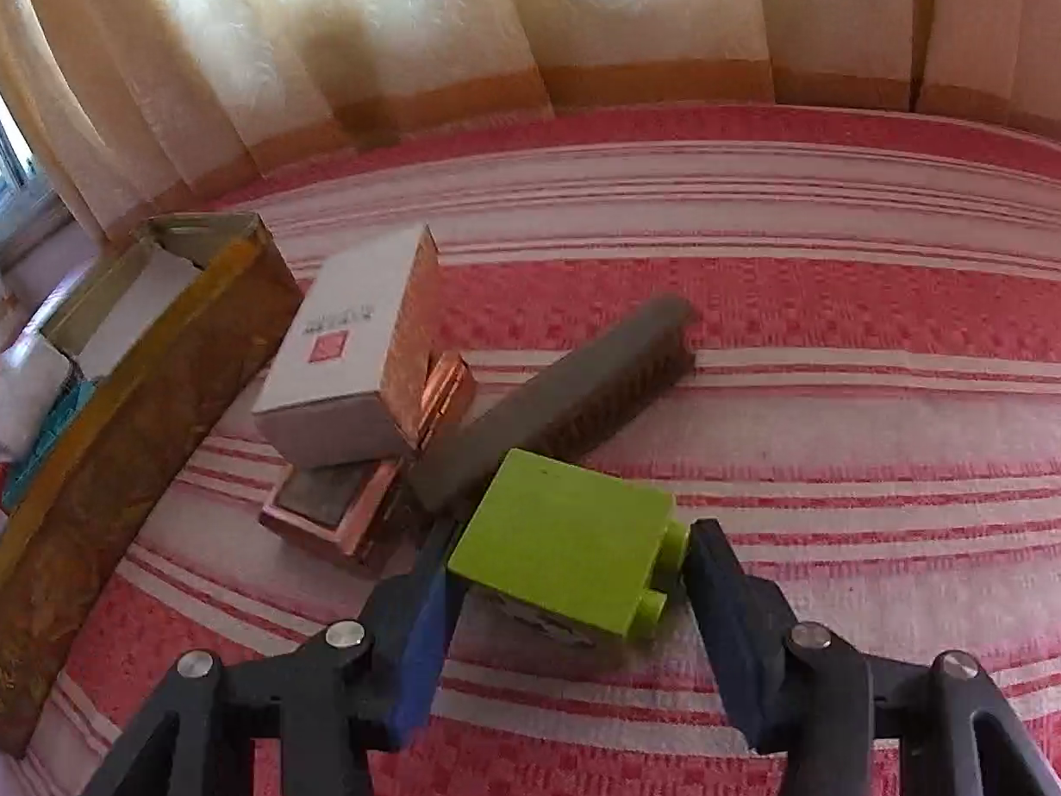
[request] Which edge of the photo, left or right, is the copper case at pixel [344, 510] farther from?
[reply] Right
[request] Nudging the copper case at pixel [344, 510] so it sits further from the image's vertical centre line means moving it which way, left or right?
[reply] Left
